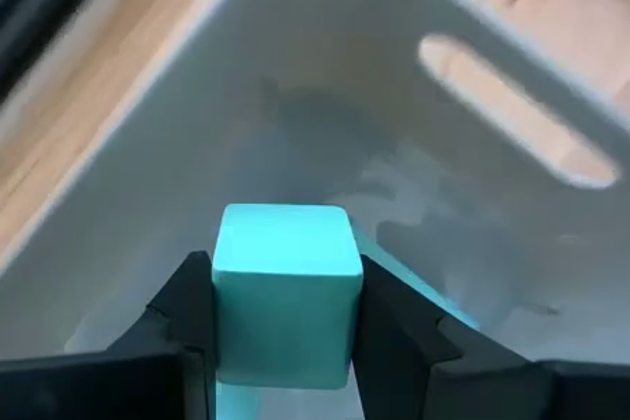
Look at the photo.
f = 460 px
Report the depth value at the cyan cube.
9.0 centimetres.

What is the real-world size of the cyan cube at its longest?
4.0 centimetres.

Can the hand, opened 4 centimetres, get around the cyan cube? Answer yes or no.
Yes.

